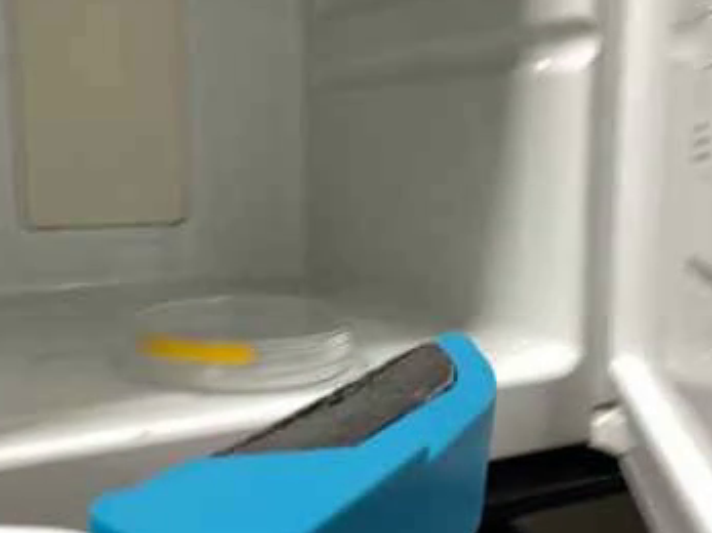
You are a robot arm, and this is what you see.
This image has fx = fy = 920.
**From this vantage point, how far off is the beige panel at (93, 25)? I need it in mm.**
520 mm.

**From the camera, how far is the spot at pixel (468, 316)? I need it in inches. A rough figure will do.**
18 in.

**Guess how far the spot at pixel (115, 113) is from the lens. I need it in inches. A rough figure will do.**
21 in.

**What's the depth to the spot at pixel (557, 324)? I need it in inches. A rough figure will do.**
16 in.

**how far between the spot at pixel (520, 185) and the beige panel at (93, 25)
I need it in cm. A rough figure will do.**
27 cm.

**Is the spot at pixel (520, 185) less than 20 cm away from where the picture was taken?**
No.

